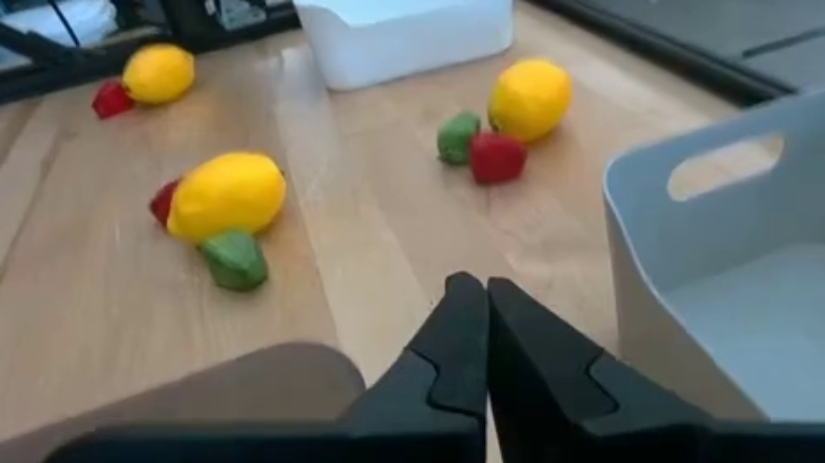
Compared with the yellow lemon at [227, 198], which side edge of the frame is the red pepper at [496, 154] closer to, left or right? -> right
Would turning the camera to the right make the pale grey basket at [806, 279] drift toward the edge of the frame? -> no
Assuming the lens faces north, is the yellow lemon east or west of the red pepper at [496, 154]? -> west
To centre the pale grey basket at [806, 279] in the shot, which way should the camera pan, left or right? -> right
